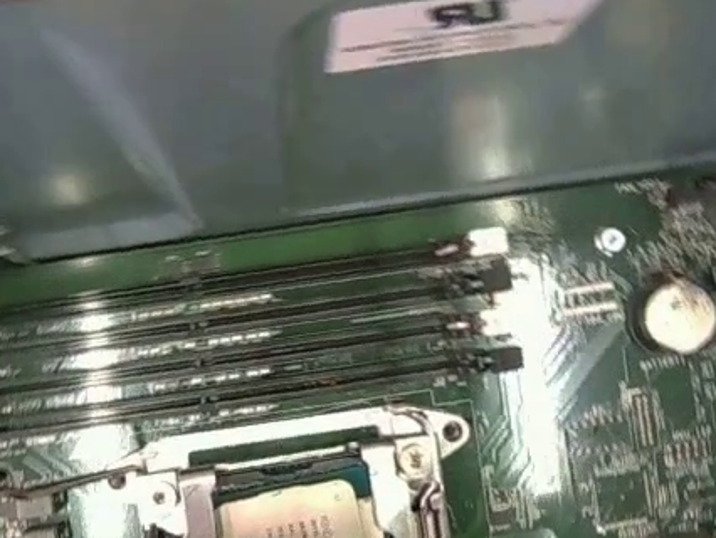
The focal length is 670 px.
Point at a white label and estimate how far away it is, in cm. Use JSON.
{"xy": [400, 34], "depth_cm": 7.8}
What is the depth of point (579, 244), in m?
0.191
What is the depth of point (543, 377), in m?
0.191
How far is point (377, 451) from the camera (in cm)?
18.4
